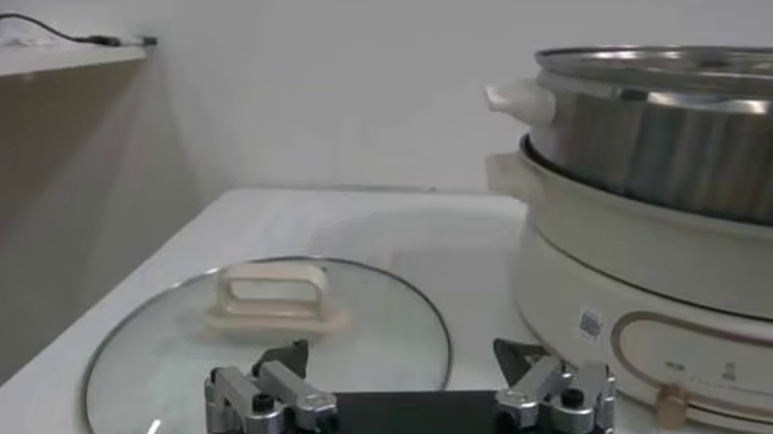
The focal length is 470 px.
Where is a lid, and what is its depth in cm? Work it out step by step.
Location: (243, 309)
Opposite edges: (81, 402), (427, 300)
Span in pixels = √((427 - 81)² + (402 - 300)²) = 361 px
Real span ≈ 28.6 cm
Depth = focal length × real span / span in pixels = 470 × 28.6 / 361 = 37.2 cm
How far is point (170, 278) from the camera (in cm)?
48.5
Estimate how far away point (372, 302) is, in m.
0.44
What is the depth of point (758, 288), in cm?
25.3
